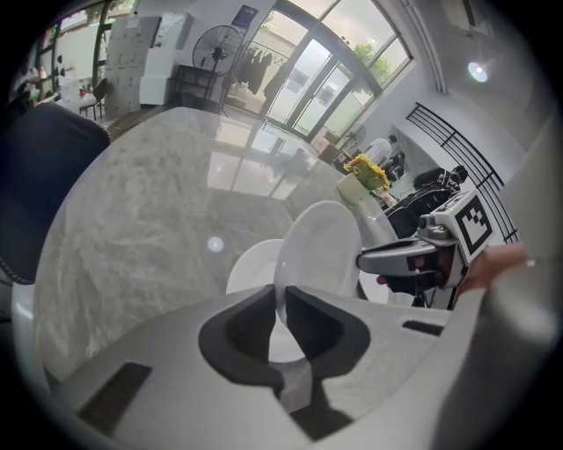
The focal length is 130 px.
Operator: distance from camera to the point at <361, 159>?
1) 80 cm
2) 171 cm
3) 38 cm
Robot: 3)
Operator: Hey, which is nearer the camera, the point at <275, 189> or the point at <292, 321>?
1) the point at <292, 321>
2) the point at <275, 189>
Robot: 1)
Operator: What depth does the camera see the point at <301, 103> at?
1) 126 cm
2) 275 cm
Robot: 2)
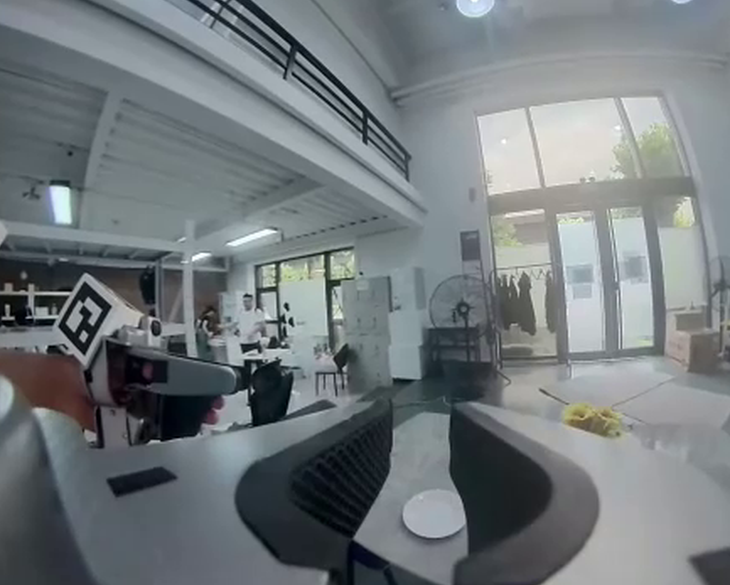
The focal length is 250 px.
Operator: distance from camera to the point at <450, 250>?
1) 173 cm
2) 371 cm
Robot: 2)
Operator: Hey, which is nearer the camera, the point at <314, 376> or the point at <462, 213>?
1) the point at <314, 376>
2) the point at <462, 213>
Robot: 2)
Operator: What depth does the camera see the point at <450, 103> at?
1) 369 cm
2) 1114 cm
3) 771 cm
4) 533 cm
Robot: 1)
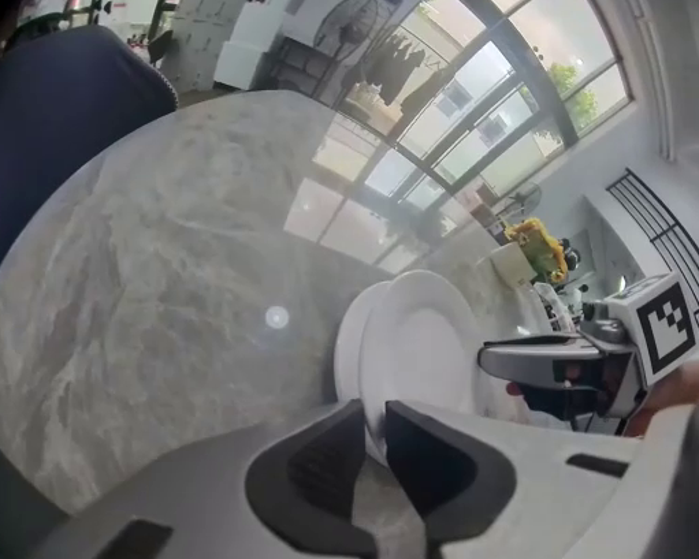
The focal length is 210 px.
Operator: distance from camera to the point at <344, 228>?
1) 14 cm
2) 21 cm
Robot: 2)
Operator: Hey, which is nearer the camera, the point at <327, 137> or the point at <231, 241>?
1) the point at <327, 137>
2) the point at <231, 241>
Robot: 2)
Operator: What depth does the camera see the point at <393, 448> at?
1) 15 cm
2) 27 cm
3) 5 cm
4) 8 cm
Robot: 4)
